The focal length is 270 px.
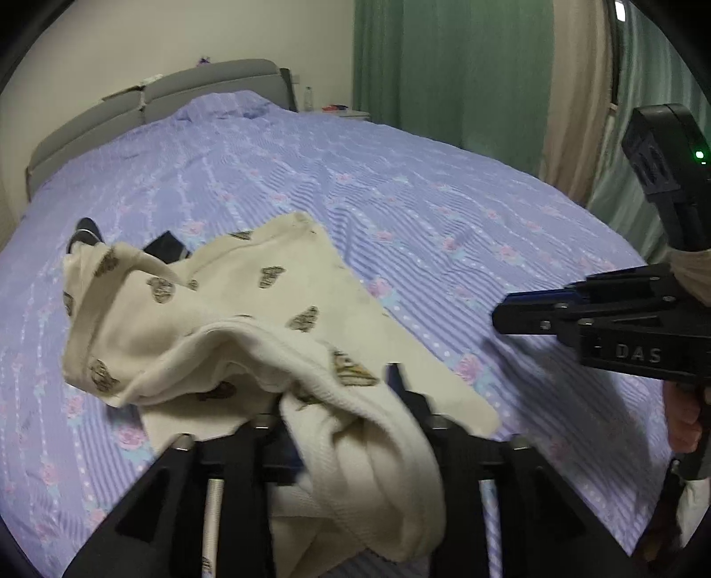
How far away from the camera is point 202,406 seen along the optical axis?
116mm

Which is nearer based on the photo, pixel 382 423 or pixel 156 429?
pixel 382 423

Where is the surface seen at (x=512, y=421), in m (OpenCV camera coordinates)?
(0.097, 0.072, 0.134)

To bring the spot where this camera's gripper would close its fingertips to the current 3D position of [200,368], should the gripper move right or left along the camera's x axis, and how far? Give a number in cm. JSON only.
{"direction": "left", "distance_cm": 6.5}

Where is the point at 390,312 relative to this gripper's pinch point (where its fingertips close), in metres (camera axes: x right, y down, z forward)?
(0.026, -0.028, 0.054)

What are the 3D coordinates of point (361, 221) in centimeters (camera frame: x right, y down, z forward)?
(0.9, -7.7, 25.2)

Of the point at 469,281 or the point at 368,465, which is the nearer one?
the point at 368,465

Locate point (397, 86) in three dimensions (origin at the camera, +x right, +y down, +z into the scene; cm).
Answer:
(28.7, -137.5, 133.2)

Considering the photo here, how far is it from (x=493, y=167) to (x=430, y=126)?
1175 millimetres

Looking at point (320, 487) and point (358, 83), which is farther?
point (358, 83)

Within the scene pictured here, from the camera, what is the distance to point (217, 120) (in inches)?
30.80

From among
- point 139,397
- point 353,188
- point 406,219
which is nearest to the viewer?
point 139,397

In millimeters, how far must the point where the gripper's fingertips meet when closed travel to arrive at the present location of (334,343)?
26

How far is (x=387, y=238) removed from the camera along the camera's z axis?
23.7cm

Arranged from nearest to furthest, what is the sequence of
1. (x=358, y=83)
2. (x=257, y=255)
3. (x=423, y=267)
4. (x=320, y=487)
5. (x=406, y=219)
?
1. (x=320, y=487)
2. (x=257, y=255)
3. (x=423, y=267)
4. (x=406, y=219)
5. (x=358, y=83)

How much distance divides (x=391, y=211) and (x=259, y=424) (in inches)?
9.54

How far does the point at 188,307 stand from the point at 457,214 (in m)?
0.280

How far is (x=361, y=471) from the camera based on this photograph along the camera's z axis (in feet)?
0.244

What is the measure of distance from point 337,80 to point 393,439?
2345mm

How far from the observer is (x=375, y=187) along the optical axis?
1.007ft

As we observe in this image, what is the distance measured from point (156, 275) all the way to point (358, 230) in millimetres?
171

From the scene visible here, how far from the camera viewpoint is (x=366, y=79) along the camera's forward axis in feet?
4.890

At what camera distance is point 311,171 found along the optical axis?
1.105 feet

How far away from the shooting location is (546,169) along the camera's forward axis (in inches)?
35.58

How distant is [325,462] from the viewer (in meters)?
0.071

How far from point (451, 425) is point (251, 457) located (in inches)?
2.36

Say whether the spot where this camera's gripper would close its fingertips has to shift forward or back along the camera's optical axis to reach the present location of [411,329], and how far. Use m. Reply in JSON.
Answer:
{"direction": "forward", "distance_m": 0.046}
